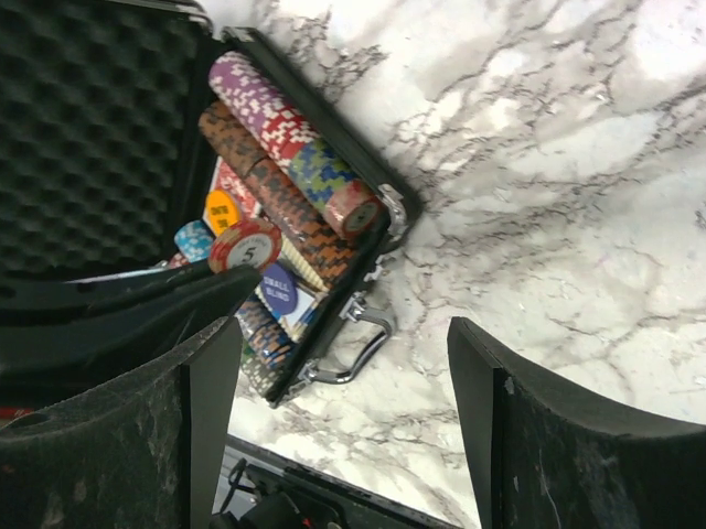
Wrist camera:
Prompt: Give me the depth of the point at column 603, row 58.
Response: About 22.2 cm

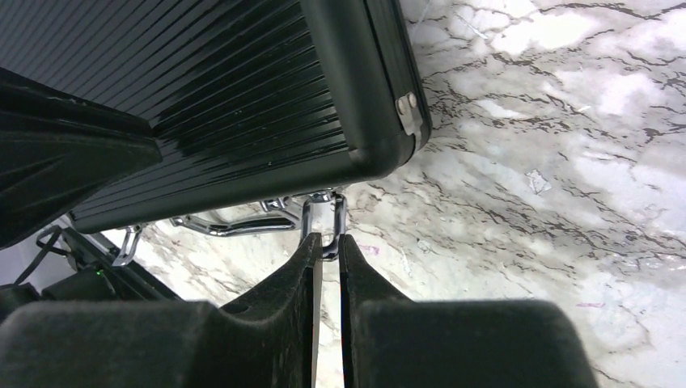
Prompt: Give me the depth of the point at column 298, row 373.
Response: About 7.5 cm

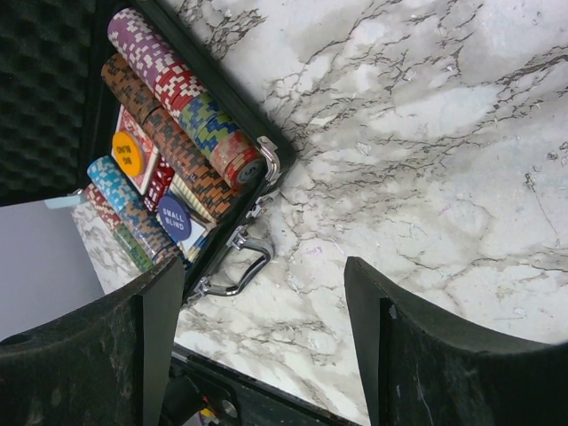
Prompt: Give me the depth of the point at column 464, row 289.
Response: About 25.3 cm

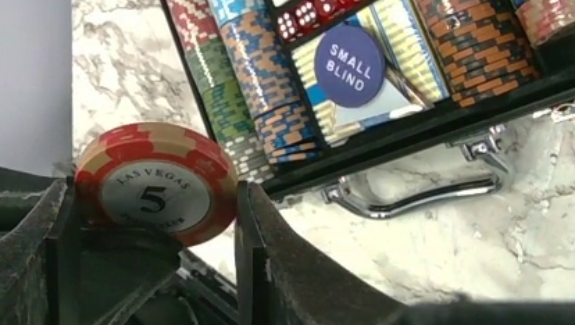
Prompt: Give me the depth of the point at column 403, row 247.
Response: About 41.1 cm

